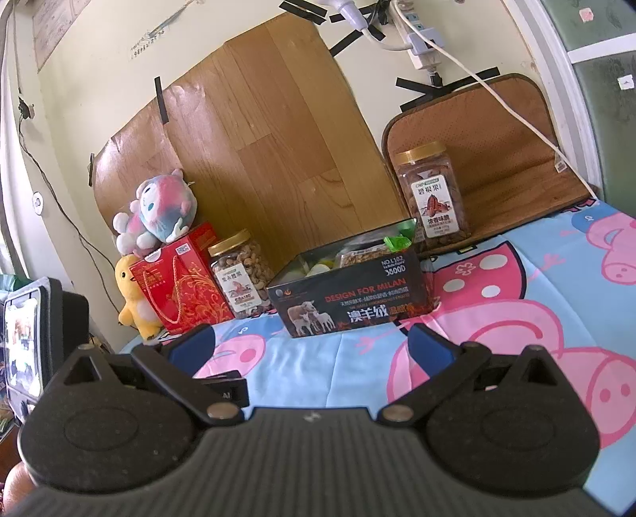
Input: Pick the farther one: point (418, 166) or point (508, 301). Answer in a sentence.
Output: Checking point (418, 166) against point (508, 301), the farther from the camera turns out to be point (418, 166).
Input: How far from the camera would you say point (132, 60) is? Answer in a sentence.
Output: The scene depth at point (132, 60) is 53.7cm.
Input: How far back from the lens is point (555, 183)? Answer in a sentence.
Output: The range from the camera to point (555, 183) is 41.3cm.
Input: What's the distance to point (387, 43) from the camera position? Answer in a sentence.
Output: The distance from the camera to point (387, 43) is 43.9cm.
